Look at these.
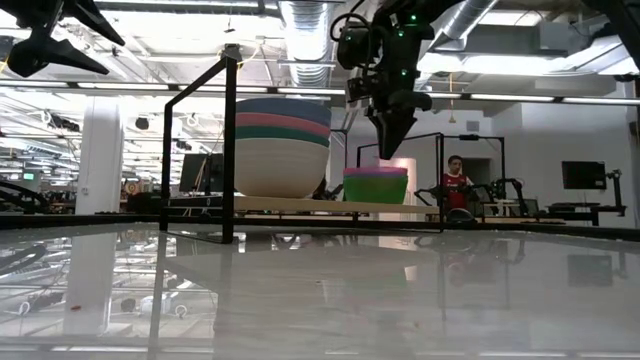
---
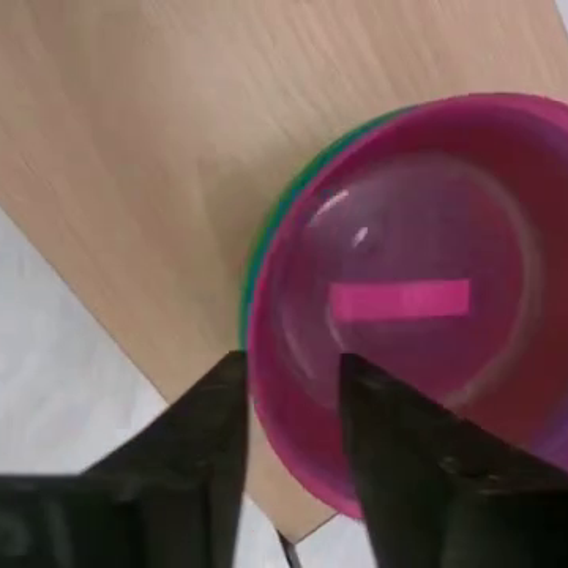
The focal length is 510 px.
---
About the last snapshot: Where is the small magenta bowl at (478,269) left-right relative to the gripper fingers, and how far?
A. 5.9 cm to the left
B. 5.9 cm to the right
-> B.
